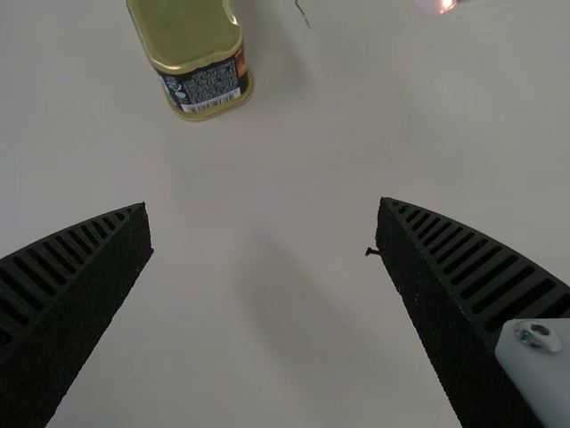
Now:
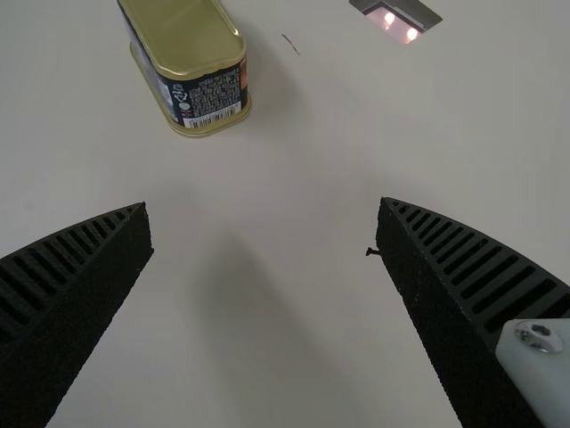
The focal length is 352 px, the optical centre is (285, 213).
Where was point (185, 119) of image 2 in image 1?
[183, 105]
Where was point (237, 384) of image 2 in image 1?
[217, 358]
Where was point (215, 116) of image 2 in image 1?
[214, 102]
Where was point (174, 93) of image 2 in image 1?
[168, 83]
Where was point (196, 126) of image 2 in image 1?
[194, 111]
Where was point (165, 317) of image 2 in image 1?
[159, 295]
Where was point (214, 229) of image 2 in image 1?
[207, 216]
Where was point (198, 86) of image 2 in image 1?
[191, 79]
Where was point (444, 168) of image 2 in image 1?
[446, 168]
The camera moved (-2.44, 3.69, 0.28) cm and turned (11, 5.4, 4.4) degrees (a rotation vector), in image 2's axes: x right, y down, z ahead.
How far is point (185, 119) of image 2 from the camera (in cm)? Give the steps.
Match in image 1: (183, 105)
Lens distortion: small
With the camera's turn undone = (183, 105) rotated by (-11, -5.4, -4.4) degrees = (145, 183)
Parallax in y = 183 - 119 = 64 px
Pixels from centre = 183 - 213 = -30 px
Depth = (focal length × move down - pixels from centre × move ahead) / parallax = (352 × 3.69 - (-30) × 0.28) / 64 = (1298.88 - (-8.4)) / 64 = 1307.28 / 64 = 20.4 cm
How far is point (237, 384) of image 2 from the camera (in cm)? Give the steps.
Match in image 1: (217, 358)
Lens distortion: small
With the camera's turn undone = (217, 358) rotated by (-11, -5.4, -4.4) degrees = (188, 457)
Parallax in y = 457 - 384 = 73 px
Pixels from centre = 457 - 213 = 244 px
Depth = (focal length × move down - pixels from centre × move ahead) / parallax = (352 × 3.69 - 244 × 0.28) / 73 = (1298.88 - 68.32) / 73 = 1230.56 / 73 = 16.9 cm
